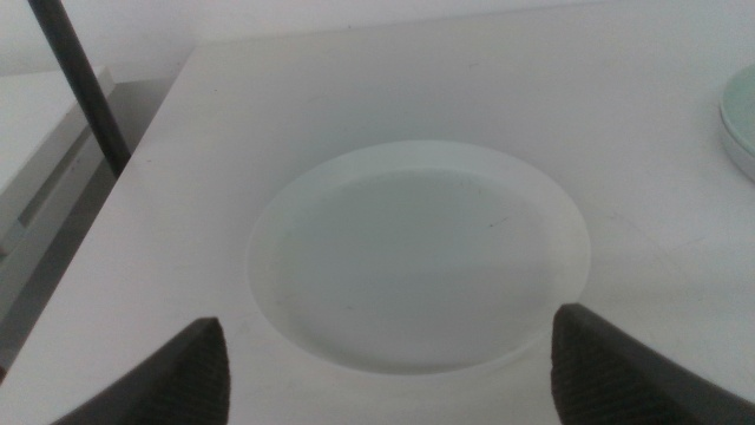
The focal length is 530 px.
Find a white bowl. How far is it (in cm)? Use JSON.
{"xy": [419, 254], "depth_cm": 30.8}
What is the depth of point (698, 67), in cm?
45.4
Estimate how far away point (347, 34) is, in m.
0.60
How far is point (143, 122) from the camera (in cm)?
68.2
